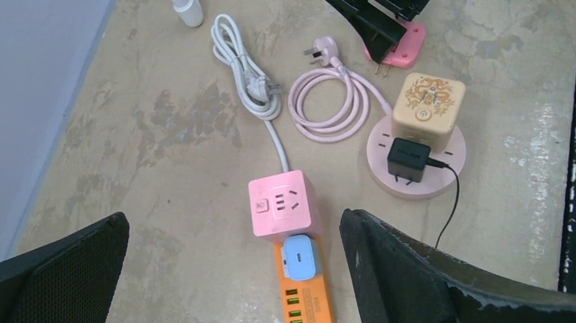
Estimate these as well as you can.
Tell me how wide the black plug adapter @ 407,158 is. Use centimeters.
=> 3 centimetres
